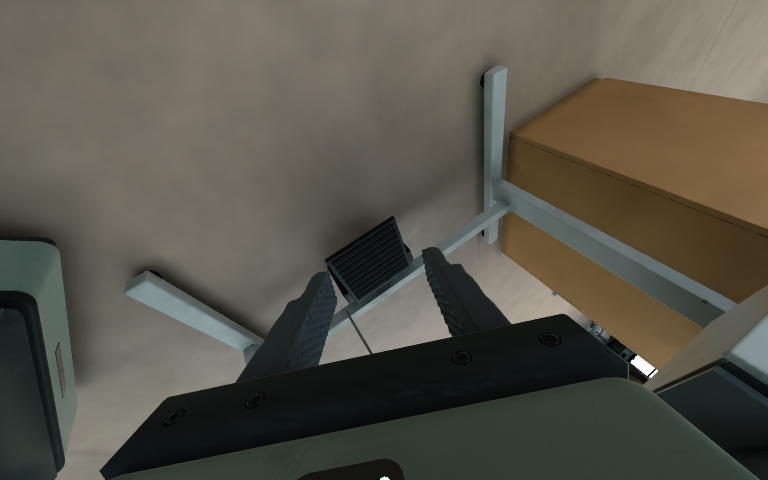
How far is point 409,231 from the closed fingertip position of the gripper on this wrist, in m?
0.80

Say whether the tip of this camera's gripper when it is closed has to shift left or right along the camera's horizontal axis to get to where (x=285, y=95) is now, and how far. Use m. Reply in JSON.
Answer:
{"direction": "left", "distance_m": 0.192}

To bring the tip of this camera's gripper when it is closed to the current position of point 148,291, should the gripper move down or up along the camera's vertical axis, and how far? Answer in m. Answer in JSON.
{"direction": "down", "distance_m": 0.083}

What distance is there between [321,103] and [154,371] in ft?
2.80

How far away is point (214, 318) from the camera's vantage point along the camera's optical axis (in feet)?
2.29

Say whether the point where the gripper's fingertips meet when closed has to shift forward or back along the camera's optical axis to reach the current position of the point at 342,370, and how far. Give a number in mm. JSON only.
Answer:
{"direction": "back", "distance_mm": 115}

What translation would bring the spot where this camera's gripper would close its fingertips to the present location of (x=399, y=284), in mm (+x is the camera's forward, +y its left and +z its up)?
(696, -54, -120)

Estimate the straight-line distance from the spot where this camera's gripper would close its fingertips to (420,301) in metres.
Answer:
1.18

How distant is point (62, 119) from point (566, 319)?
2.176 feet

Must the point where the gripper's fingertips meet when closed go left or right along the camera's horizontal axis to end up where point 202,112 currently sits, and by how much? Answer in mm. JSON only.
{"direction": "left", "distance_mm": 323}

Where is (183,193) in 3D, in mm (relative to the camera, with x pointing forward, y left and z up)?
(548, 404, 94)

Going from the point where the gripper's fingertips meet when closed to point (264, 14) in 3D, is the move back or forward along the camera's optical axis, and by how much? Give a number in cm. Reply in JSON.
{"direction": "forward", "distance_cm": 27.3}

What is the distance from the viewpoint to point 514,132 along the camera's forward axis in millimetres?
931

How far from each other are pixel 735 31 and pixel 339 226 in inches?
87.75

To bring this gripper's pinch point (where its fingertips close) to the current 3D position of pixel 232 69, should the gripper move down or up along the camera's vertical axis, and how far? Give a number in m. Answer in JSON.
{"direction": "up", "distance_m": 0.323}

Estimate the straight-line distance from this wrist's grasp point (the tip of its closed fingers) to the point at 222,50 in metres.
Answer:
0.51

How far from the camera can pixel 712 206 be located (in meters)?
0.58

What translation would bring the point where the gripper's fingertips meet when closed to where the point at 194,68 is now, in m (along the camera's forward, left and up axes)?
(0.268, 0.311, 0.309)

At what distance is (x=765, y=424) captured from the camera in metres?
0.25

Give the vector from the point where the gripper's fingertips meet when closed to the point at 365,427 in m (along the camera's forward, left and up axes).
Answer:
(-0.132, 0.000, -0.012)
